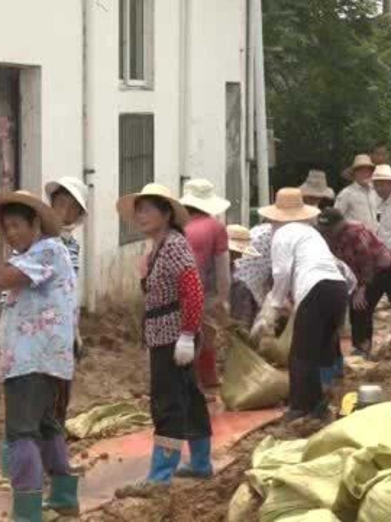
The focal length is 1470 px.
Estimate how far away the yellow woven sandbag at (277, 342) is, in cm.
1069.5
